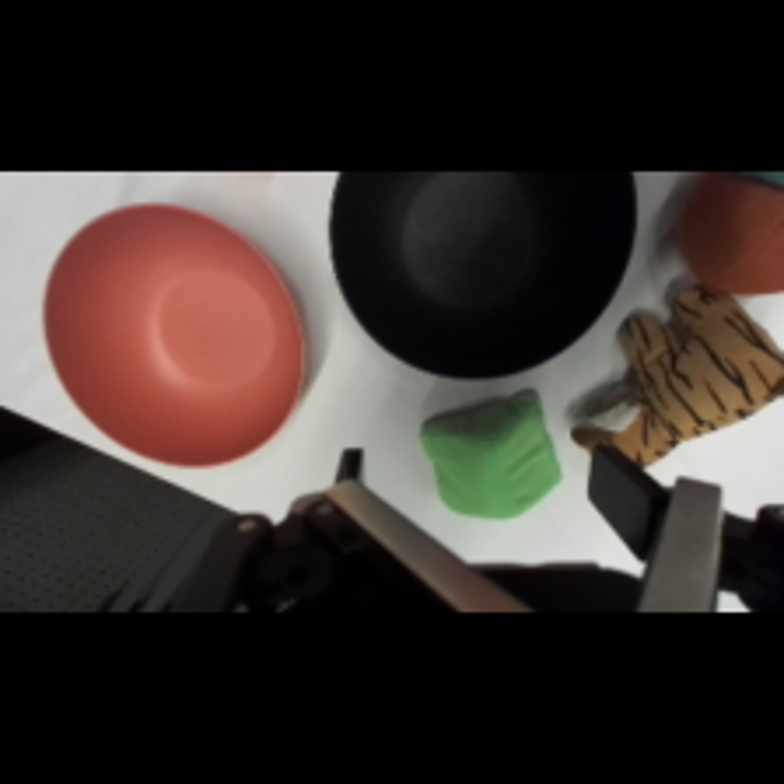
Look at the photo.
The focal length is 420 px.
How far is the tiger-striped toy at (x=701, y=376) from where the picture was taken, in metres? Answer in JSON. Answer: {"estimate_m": 0.263}
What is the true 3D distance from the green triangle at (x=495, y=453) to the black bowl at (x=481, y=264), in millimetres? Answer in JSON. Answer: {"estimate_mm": 137}
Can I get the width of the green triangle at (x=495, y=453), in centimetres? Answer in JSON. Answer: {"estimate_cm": 9.4}
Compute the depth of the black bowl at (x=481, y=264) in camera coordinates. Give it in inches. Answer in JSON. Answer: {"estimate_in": 12.1}
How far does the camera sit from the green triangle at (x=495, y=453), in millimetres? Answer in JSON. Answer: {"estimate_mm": 303}
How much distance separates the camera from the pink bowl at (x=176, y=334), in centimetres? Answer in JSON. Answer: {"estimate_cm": 33.5}
